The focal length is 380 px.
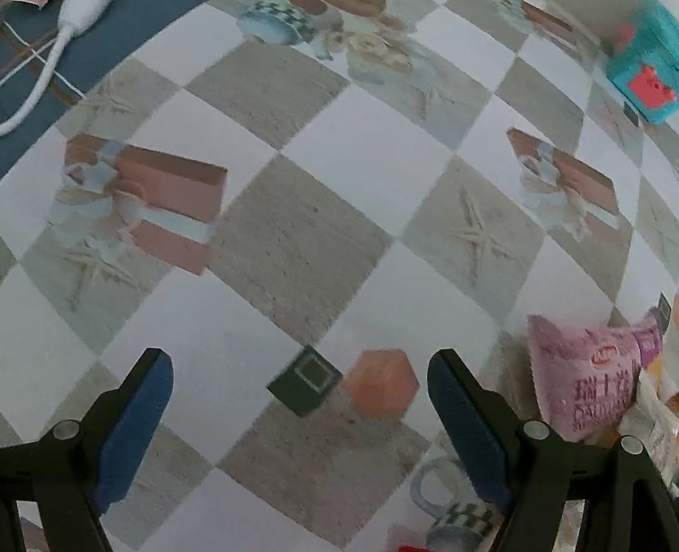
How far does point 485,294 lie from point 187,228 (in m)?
0.138

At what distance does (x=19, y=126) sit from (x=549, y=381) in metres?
0.305

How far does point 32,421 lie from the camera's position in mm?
117

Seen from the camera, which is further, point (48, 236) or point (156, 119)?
point (156, 119)

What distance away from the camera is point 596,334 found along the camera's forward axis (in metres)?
0.140

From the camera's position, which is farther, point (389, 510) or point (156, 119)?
point (156, 119)

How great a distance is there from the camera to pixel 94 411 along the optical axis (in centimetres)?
7.1

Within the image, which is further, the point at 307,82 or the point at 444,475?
the point at 307,82

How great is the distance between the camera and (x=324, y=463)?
139 millimetres

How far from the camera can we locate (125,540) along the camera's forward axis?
0.373ft

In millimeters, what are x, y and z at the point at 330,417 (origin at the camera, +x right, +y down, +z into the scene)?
(-3, 57, 143)

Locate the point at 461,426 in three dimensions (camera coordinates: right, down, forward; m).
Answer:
(0.033, 0.040, 0.091)

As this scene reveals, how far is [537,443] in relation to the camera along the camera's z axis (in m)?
0.071

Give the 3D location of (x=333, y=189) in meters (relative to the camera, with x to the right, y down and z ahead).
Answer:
(-0.003, -0.039, 0.166)

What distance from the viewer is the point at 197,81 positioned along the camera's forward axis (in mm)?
168

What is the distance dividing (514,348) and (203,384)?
0.458 feet

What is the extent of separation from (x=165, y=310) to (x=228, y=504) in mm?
85

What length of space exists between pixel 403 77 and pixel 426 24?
6.3 cm

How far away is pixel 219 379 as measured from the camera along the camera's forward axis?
13.9 cm

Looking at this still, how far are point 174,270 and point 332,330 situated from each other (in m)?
0.070

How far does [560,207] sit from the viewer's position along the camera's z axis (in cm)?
18.7
